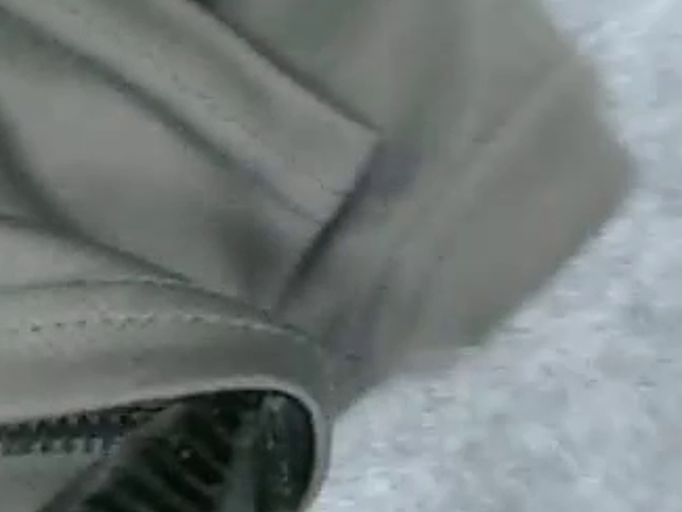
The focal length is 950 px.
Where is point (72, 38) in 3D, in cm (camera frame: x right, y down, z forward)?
(-3.9, -3.1, 13.9)

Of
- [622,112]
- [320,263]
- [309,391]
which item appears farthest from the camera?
[622,112]

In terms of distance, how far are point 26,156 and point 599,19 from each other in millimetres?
112

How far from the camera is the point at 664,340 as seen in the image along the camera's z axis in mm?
214

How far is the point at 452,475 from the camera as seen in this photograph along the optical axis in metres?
0.208

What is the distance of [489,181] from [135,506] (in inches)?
3.50

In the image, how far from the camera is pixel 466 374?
0.202 m

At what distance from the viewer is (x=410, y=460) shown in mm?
204

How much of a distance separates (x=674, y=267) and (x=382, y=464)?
0.078 metres

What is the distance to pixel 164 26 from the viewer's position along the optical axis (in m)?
0.141

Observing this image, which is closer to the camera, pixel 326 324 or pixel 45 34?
pixel 45 34

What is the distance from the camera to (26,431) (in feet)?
0.461

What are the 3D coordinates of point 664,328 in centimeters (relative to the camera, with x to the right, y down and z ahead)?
(7.3, 1.6, 21.3)

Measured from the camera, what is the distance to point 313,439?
13.4 centimetres

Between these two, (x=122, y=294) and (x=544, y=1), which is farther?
(x=544, y=1)

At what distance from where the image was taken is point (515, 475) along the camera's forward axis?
213mm

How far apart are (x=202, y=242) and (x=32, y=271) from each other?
0.088 ft

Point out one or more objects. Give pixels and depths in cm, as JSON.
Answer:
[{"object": "olive shirt", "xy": [74, 45], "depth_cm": 13.9}]
